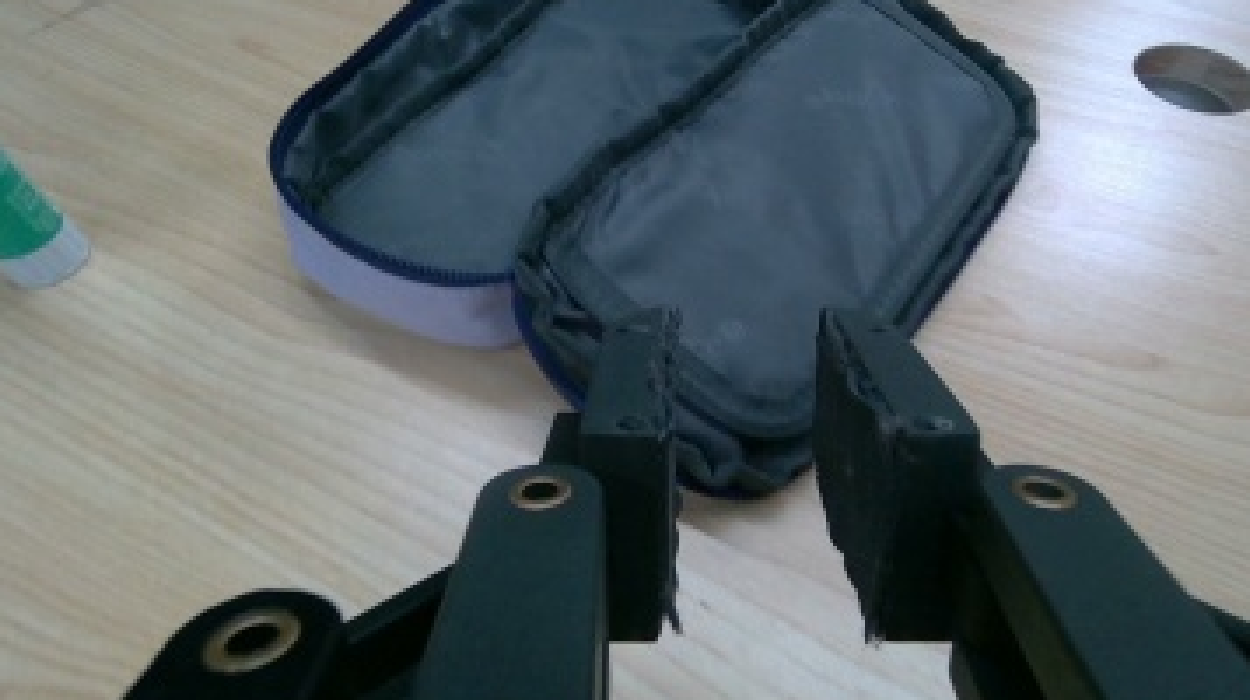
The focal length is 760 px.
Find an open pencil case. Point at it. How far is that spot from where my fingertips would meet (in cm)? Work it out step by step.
Where the fingertips would meet: pixel (745, 369), depth ≈ 11.2 cm
Open pencil case: pixel (681, 169), depth ≈ 22.6 cm
Ahead = object depth - fingertip depth = 22.6 - 11.2 = 11.4 cm
Right of the fingertips ≈ -1.0 cm
Down from the fingertips ≈ -5.2 cm
Straight-line distance = sqrt(ahead^2 + right^2 + down^2) = sqrt(11.4^2 + (-1.0)^2 + (-5.2)^2) = 12.6 cm
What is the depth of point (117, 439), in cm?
22.0
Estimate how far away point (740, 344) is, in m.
0.208
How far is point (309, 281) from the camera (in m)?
0.256
